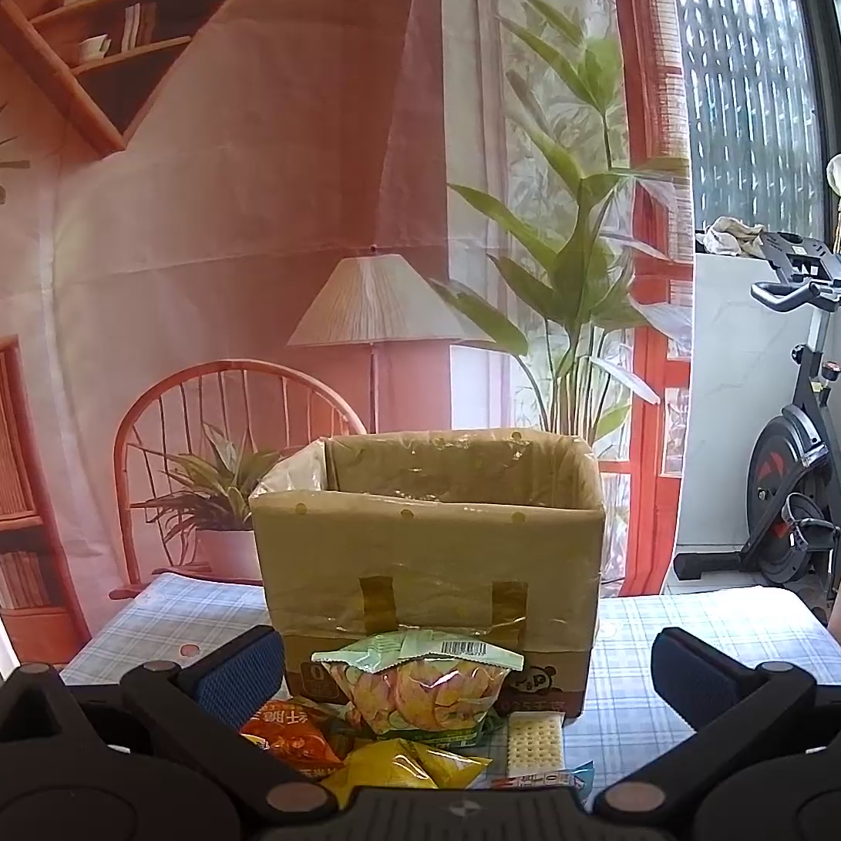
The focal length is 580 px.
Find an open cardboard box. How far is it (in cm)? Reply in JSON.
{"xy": [428, 549], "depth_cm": 45.6}
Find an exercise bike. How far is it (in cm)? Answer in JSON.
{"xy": [804, 472], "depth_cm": 123.5}
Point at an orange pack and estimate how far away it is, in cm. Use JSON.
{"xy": [293, 738], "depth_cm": 37.6}
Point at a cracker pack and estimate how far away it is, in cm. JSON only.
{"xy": [534, 741], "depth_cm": 46.2}
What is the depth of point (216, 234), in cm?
66.1
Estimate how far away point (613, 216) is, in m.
0.743
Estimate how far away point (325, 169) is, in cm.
65.8
